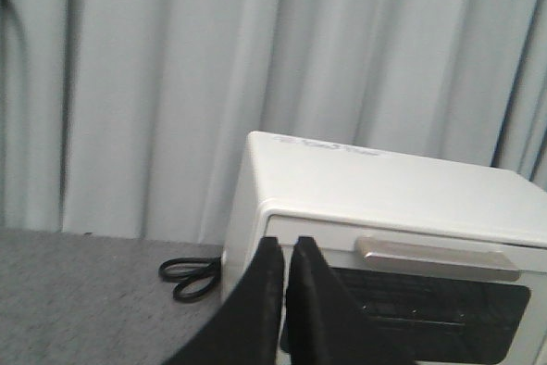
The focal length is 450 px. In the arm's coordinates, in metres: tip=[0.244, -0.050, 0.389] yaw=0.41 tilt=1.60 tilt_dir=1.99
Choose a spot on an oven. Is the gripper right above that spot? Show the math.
Oven: at (399, 215)
Spot straight below the gripper: below the picture
Error right in the picture ≈ 0.117 m
Error up in the picture ≈ 0.242 m
Picture right, in the arm's axes = (cos(yaw), sin(yaw)) = (cos(0.41), sin(0.41)) = (0.917, 0.399)
Picture up, in the arm's axes = (-sin(yaw), cos(yaw)) = (-0.399, 0.917)
Move = error right × picture right + error up × picture up = 0.117 × (0.917, 0.399) + 0.242 × (-0.399, 0.917) = (0.011, 0.269) m
Target = tip + move = (0.244, -0.050) + (0.011, 0.269) = (0.255, 0.219) m
Distance to move = √(0.011² + 0.269²) = 0.269 m
Lined up (within 0.02 m)? 0.269 ≥ 0.02, so no
